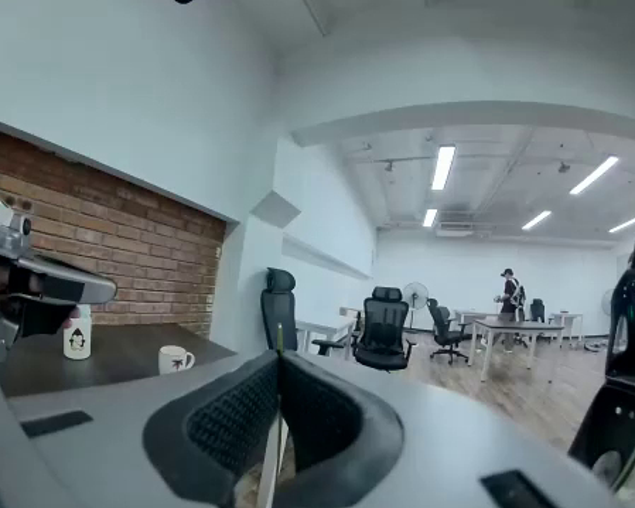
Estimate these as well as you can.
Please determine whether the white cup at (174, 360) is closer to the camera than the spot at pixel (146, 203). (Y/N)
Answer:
Y
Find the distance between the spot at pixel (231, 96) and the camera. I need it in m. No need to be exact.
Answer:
~1.09 meters
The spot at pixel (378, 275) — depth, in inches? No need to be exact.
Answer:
~207 inches
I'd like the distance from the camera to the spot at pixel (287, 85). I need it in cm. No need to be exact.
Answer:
~146 centimeters
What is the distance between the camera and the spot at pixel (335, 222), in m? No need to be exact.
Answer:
~2.86 meters
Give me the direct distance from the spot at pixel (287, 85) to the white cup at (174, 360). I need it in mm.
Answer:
~1950 millimeters
